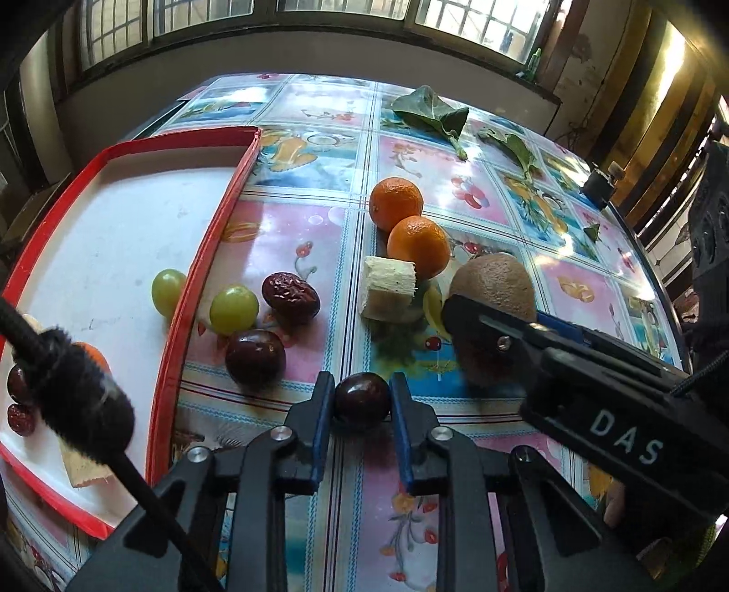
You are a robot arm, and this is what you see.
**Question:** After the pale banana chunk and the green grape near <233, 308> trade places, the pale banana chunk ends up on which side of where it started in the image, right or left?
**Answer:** Left.

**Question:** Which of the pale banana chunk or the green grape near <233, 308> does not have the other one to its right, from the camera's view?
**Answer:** The pale banana chunk.

